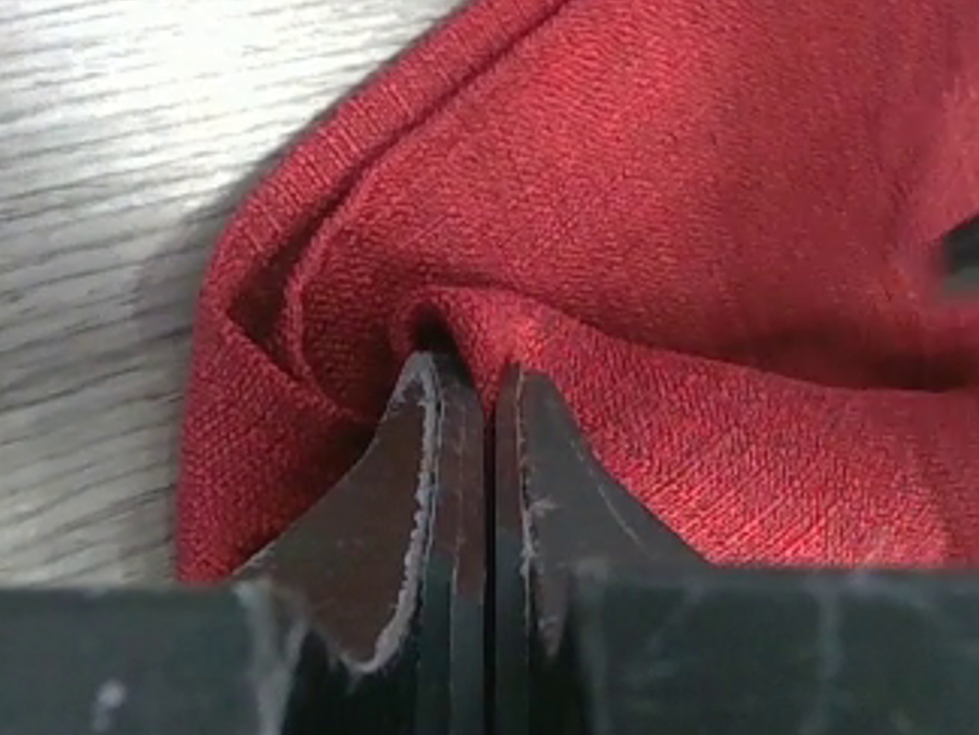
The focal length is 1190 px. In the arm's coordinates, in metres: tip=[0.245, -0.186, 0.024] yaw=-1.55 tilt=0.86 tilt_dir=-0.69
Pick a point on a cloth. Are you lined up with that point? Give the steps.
Cloth: at (666, 179)
Where the gripper would land, going straight down: (429, 366)
Error right in the picture: about 0.041 m
Error up in the picture: about 0.020 m
Picture right, in the arm's axes = (cos(yaw), sin(yaw)) = (cos(-1.55), sin(-1.55)) = (0.021, -1.000)
Picture up, in the arm's axes = (-sin(yaw), cos(yaw)) = (1.000, 0.021)
Move = error right * picture right + error up * picture up = 0.041 * (0.021, -1.000) + 0.020 * (1.000, 0.021) = (0.021, -0.041) m
Target = tip + move = (0.245, -0.186) + (0.021, -0.041) = (0.266, -0.227) m
Distance to move = sqrt(0.021^2 + (-0.041)^2) = 0.046 m
Lined up (within 0.02 m)? 0.046 >= 0.02, so no
